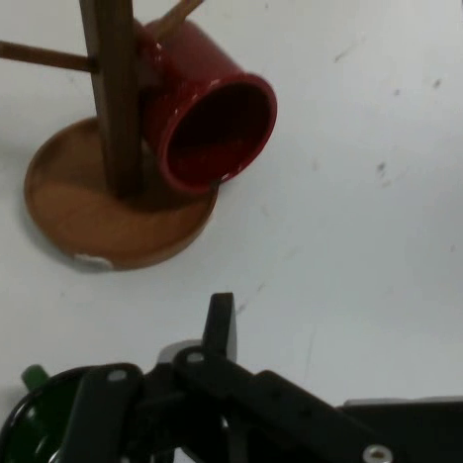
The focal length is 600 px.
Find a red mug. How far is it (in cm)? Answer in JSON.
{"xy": [208, 119], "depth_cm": 48.1}
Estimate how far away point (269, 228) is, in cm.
49.3
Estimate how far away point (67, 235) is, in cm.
44.8
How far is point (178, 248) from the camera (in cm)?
45.9
